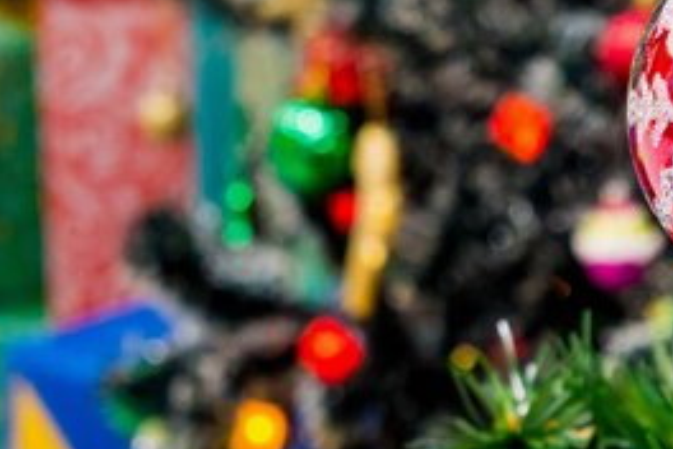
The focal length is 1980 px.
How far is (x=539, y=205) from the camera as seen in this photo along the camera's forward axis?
4.60 feet

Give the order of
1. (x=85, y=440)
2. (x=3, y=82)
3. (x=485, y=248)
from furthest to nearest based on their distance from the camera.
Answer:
(x=3, y=82)
(x=85, y=440)
(x=485, y=248)

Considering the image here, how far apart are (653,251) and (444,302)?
22cm

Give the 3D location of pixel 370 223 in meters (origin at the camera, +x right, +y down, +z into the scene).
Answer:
(0.03, 0.00, 1.47)

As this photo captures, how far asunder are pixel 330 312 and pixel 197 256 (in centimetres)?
13

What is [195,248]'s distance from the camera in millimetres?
1587

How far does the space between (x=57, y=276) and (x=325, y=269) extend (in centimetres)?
61

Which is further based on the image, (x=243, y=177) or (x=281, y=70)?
(x=281, y=70)

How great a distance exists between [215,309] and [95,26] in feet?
1.91

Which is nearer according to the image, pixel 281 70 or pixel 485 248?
pixel 485 248

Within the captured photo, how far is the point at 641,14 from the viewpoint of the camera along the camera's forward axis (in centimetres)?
125

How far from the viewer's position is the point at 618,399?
57 cm

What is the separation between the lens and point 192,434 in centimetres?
159

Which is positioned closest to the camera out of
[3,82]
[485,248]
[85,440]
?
[485,248]

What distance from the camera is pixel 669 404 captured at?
0.57 meters

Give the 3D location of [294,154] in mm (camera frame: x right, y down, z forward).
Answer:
(-32, -53, 1498)

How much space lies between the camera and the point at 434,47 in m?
1.42

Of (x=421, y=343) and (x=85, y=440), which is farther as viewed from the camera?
(x=85, y=440)

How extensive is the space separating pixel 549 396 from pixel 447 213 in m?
0.87

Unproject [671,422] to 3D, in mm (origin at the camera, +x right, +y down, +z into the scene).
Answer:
(95, 56, 562)

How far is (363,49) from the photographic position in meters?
1.50

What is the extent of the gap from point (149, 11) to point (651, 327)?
964 millimetres

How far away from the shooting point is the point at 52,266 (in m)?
2.14
